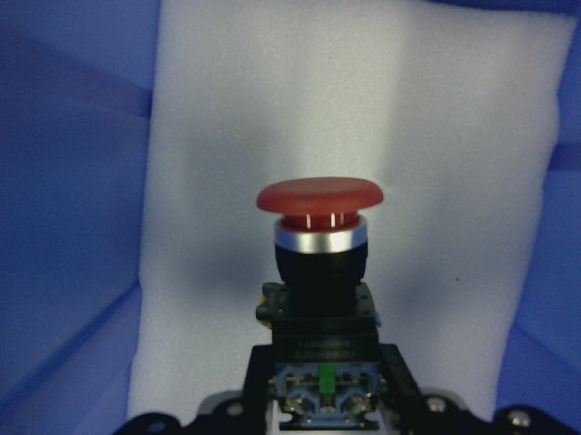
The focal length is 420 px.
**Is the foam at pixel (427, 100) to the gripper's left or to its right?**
Right.

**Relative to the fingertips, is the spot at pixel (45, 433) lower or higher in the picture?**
Lower.

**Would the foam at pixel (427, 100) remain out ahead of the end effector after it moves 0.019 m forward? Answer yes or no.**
Yes.

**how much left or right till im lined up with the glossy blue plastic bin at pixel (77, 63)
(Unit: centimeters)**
Left by 7.3 cm.

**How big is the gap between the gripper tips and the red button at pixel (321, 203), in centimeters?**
6.9 cm.

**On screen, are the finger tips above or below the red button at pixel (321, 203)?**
Below.

